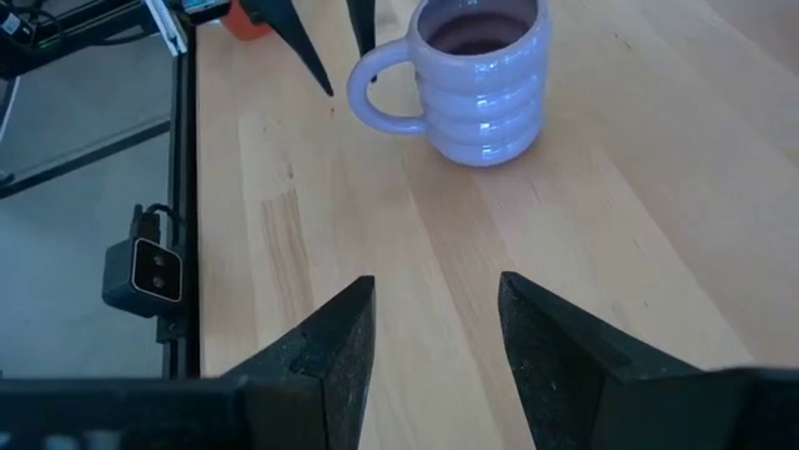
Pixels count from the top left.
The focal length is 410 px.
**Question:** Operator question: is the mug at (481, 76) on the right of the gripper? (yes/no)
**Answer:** Yes.

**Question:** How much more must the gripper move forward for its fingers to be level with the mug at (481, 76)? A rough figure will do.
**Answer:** 0.15 metres.

